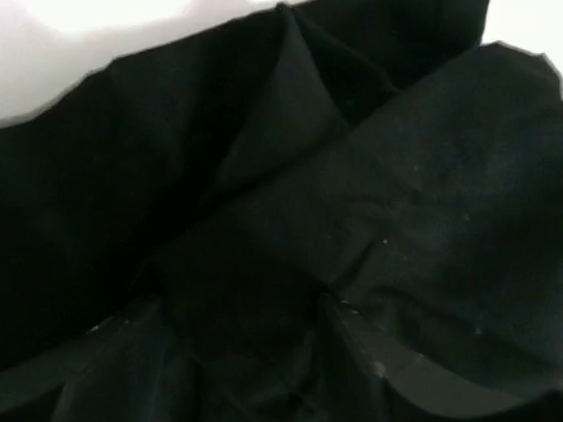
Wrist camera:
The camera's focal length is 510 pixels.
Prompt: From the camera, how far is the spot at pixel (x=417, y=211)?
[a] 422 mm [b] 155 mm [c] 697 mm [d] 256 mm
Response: [b]

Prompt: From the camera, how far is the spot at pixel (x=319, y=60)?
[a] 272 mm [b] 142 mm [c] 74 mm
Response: [b]

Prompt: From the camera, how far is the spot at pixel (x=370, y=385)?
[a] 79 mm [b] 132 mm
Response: [a]

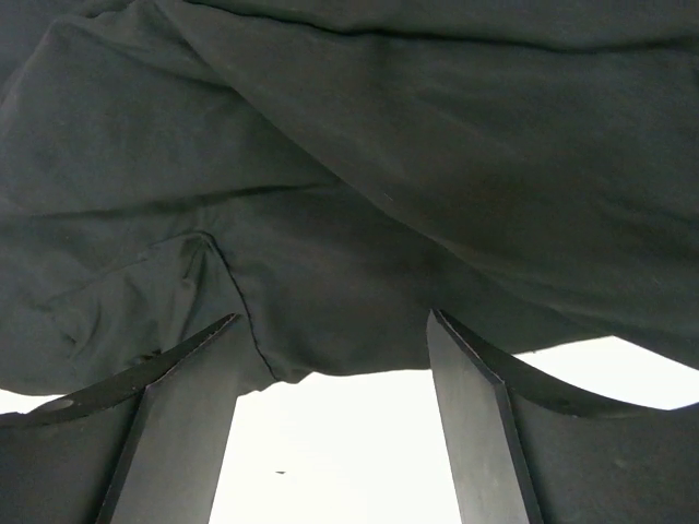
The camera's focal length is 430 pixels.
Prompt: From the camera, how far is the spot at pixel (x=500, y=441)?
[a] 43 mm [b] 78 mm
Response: [b]

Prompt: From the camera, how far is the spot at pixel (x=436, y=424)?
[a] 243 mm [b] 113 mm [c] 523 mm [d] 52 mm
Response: [a]

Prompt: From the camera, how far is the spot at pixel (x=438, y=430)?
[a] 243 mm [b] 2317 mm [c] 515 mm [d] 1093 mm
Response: [a]

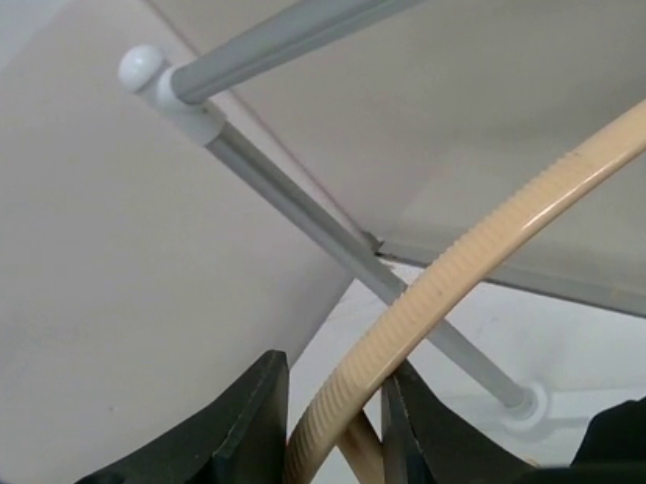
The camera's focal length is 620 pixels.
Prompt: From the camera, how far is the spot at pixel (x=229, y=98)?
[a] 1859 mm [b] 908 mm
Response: [b]

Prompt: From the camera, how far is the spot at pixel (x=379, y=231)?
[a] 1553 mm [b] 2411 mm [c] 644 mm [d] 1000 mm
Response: [d]

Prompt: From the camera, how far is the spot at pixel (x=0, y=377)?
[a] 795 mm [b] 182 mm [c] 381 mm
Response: [a]

